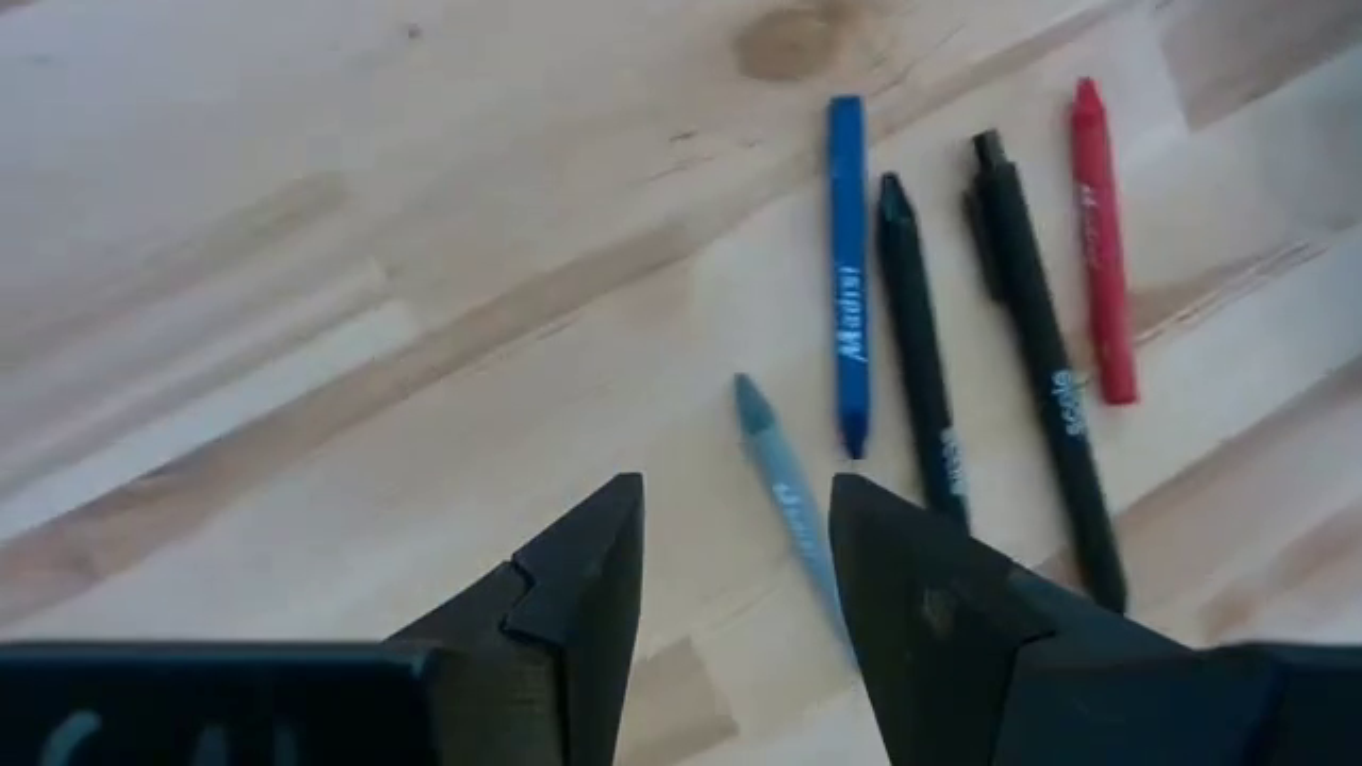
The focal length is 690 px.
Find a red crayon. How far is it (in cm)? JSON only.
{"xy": [1101, 241], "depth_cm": 18.8}
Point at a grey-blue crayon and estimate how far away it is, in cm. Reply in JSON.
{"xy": [784, 488], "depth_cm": 17.7}
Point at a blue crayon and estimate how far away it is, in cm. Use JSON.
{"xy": [848, 271], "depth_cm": 17.2}
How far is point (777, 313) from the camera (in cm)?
17.2
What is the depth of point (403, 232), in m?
0.151
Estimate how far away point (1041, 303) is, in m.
0.183
